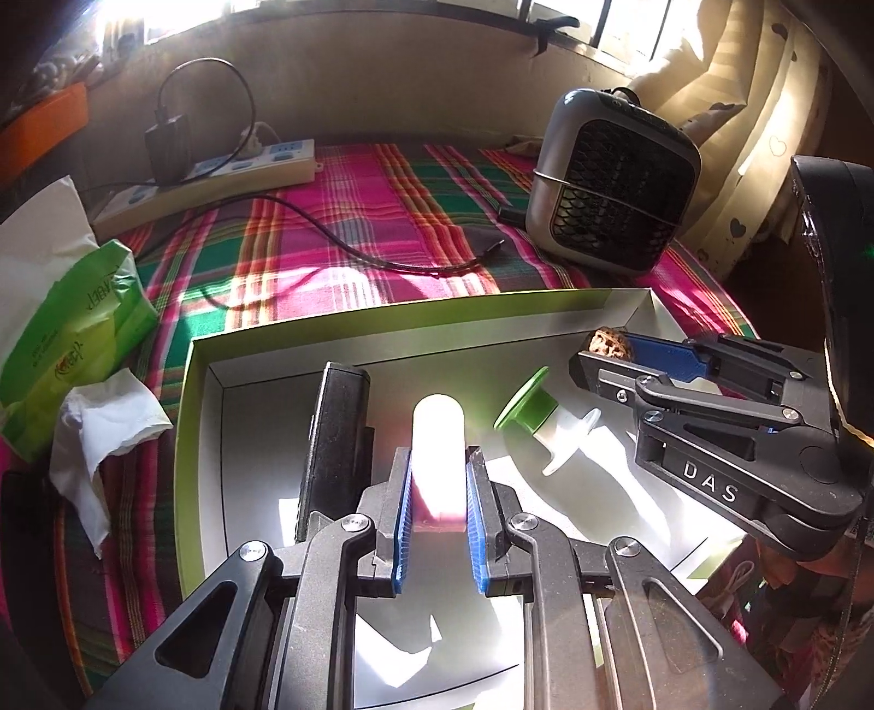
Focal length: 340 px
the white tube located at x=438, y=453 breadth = 1.8 cm
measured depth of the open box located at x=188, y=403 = 9.6 cm
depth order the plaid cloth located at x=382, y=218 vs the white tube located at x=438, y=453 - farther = the plaid cloth
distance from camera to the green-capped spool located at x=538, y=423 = 12.2 cm
